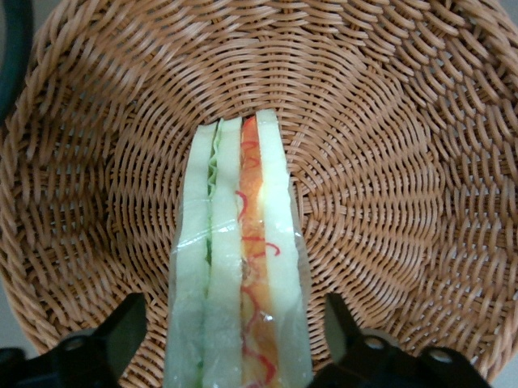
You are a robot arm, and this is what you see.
Q: how far in front of the tool tip is the basket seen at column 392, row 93, along the approach
A: 4.8 cm
Q: Tell me the up/down offset of the basket relative to the end effector's line of sight in the wrist image.
A: 11.1 cm up
Q: How far do the fingertips need to slide left or right to match up with the basket?
A: 9.4 cm to the right
